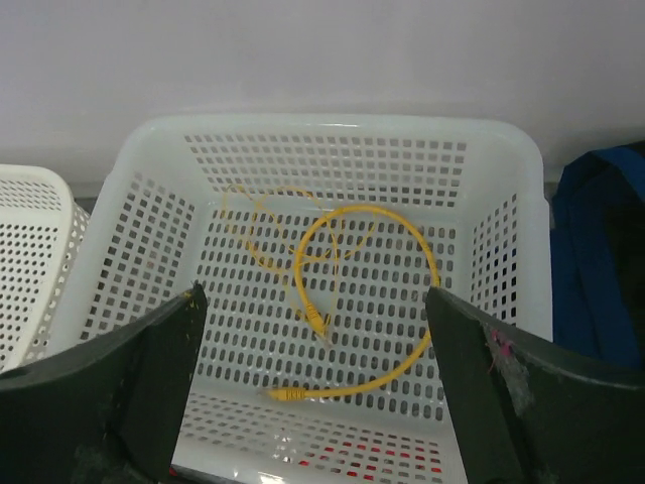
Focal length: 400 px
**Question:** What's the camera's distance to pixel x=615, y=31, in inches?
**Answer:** 9.7 inches

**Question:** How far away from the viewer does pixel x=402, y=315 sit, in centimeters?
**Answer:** 35.7 centimeters

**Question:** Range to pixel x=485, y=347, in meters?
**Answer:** 0.097 meters

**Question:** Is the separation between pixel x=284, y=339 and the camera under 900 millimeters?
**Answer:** yes

